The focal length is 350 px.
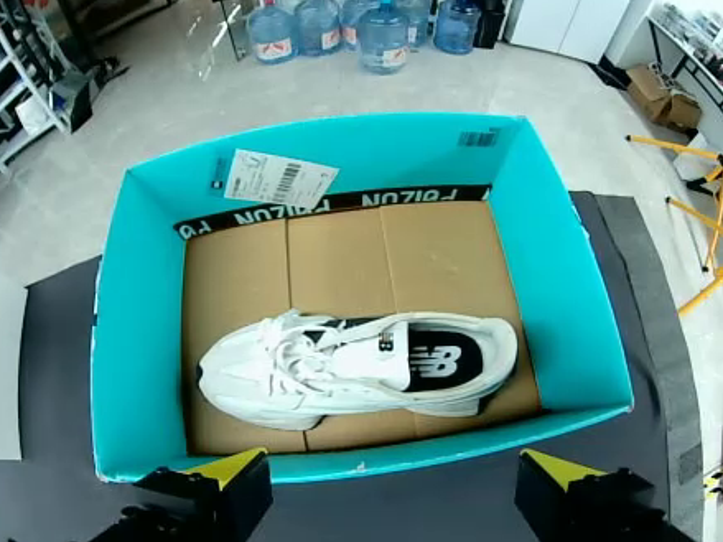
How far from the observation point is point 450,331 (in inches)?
11.96

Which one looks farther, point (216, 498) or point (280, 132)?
point (280, 132)

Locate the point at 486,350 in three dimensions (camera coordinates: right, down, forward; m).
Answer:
(0.107, 0.066, 0.277)

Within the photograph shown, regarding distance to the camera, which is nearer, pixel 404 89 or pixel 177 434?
pixel 177 434

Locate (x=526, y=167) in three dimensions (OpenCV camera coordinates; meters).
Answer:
(0.161, -0.111, 0.312)

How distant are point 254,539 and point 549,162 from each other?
47.3 centimetres

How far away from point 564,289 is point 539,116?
73.67 inches

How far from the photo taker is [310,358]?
26.3 cm

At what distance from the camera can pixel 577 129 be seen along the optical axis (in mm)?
1636

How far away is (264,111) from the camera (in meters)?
1.692

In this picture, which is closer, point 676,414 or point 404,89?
point 676,414

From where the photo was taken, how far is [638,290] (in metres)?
0.377

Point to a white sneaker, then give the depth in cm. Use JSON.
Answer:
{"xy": [356, 371], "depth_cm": 24.5}

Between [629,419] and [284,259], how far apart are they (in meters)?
0.469

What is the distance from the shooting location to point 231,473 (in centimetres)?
8.2

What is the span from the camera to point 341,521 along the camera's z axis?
27.9cm

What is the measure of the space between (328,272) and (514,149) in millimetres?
245

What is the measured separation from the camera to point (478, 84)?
178.0 centimetres
